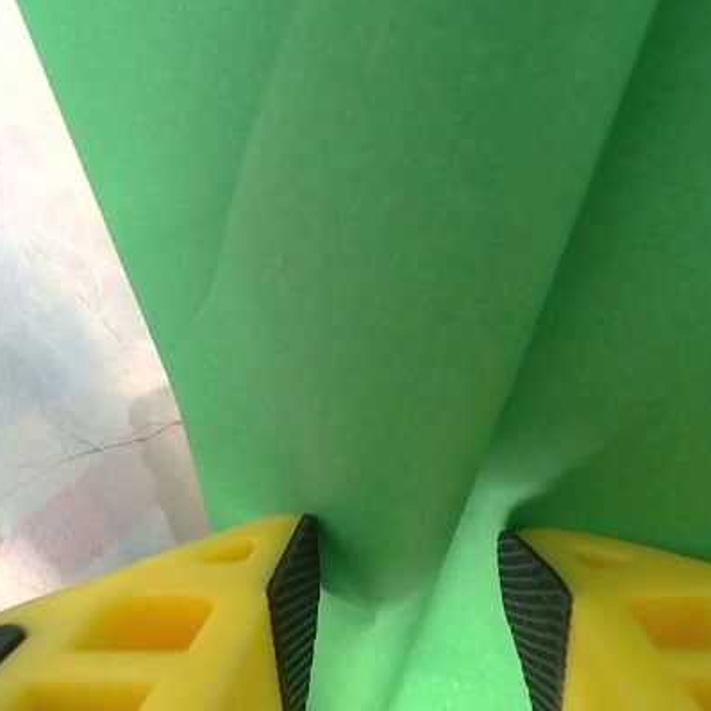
(1) Is the green sheet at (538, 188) located on the left relative to the gripper in this image?
Options: Yes | No
Solution: No
